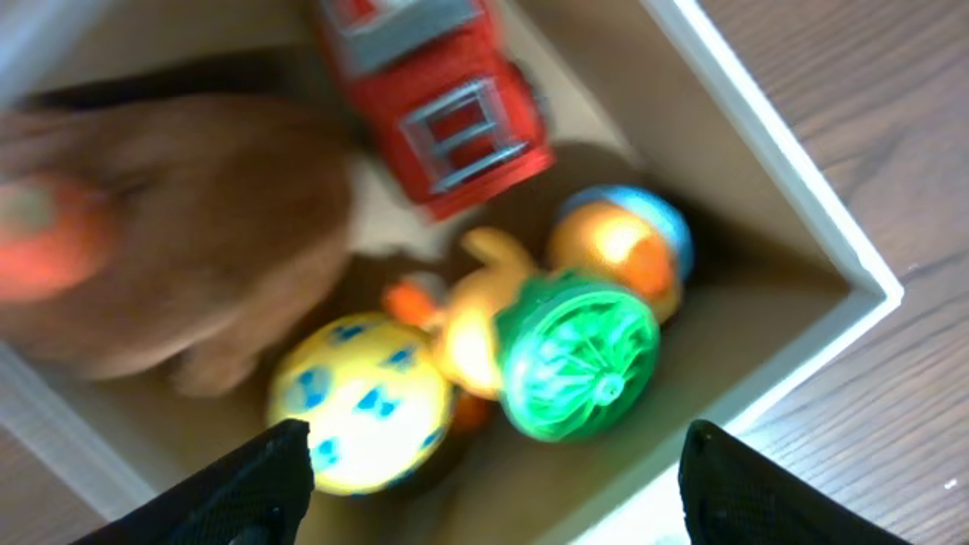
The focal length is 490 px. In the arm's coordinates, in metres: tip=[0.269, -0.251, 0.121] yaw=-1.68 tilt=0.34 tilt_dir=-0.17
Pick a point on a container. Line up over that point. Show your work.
Container: at (668, 126)
Spot straight below the gripper: (481, 343)
Offset right in the image ≈ 0.061 m
Offset up in the image ≈ 0.075 m
Image right, in the arm's axes = (cos(yaw), sin(yaw)) = (cos(-1.68), sin(-1.68)) = (-0.109, -0.994)
Image up, in the arm's axes = (-sin(yaw), cos(yaw)) = (0.994, -0.109)
Move = offset right × image right + offset up × image up = 0.061 × (-0.109, -0.994) + 0.075 × (0.994, -0.109) = (0.068, -0.069) m
Goal = tip + move = (0.269, -0.251) + (0.068, -0.069) = (0.337, -0.320) m
Length of the move = √(0.068² + (-0.069)²) = 0.097 m
Lined up before the move (within 0.02 m)? 0.097 ≥ 0.02, so no
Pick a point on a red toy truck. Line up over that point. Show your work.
Red toy truck: at (439, 91)
Spot straight below the gripper: (481, 343)
Offset right in the image ≈ -0.014 m
Offset up in the image ≈ 0.084 m
Image right, in the arm's axes = (cos(yaw), sin(yaw)) = (cos(-1.68), sin(-1.68)) = (-0.109, -0.994)
Image up, in the arm's axes = (-sin(yaw), cos(yaw)) = (0.994, -0.109)
Move = offset right × image right + offset up × image up = -0.014 × (-0.109, -0.994) + 0.084 × (0.994, -0.109) = (0.085, 0.005) m
Goal = tip + move = (0.269, -0.251) + (0.085, 0.005) = (0.354, -0.246) m
Length of the move = √(0.085² + 0.005²) = 0.085 m
Lined up before the move (within 0.02 m)? 0.085 ≥ 0.02, so no
